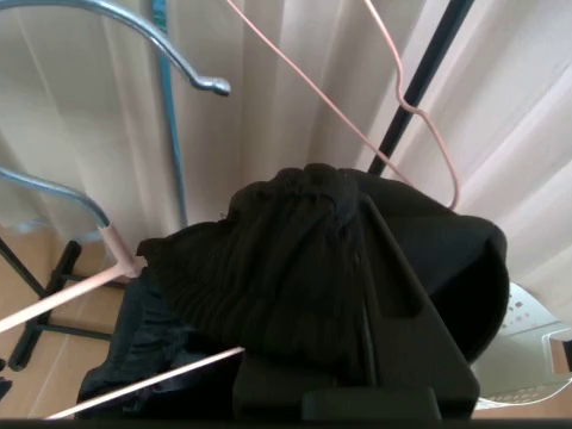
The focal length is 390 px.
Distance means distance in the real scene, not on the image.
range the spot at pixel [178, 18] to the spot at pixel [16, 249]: 41.7 inches
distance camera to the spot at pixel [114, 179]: 36.8 inches
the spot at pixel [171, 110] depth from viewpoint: 29.7 inches
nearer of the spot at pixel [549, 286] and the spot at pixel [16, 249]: the spot at pixel [549, 286]
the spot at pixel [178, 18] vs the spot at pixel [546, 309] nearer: the spot at pixel [178, 18]
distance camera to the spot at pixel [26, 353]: 42.9 inches
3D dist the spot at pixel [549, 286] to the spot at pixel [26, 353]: 58.6 inches
